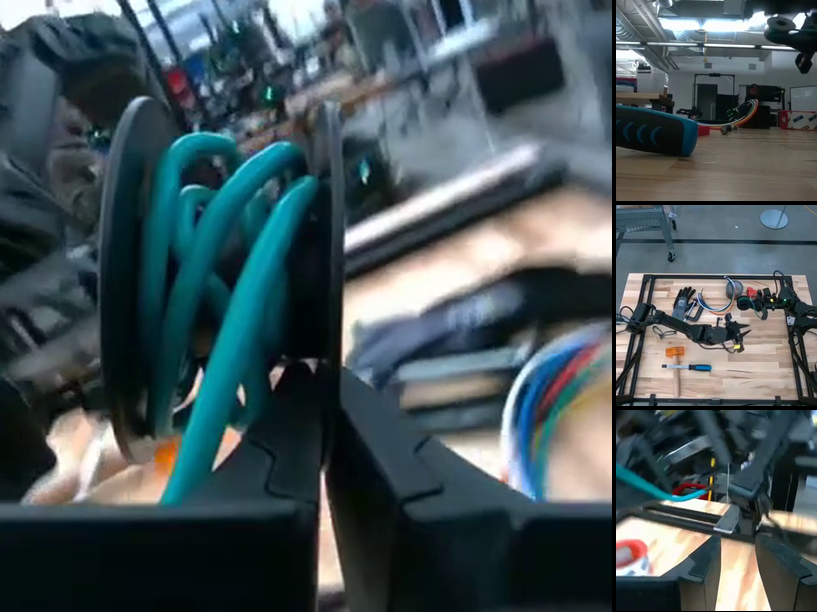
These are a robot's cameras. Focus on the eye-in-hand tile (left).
### How much distance separates the camera from pixel (160,288)? Use a full sentence.
In camera coordinates, pixel (160,288) has a depth of 0.106 m.

### Identify the one closer to the camera: pixel (138,412) or pixel (23,337). Use a full sentence.
Looking at pixel (138,412) and pixel (23,337), the camera sits closer to pixel (138,412).

### How far into the scene is pixel (313,480), counting from the camera? Use a full sentence.
Pixel (313,480) is at a depth of 0.063 m.

### In three-dimensional space, how far apart are pixel (160,288) and pixel (354,354)? Use a full sentence.
In the real scene, pixel (160,288) and pixel (354,354) are separated by 0.432 m, point to point.

### What's the camera's distance to pixel (354,354)? Use a full sentence.
Along the camera's viewing axis, pixel (354,354) is 0.528 m out.

### Give me the range from the camera to pixel (583,420). Use a full sentence.
The image puts pixel (583,420) at a depth of 0.369 m.

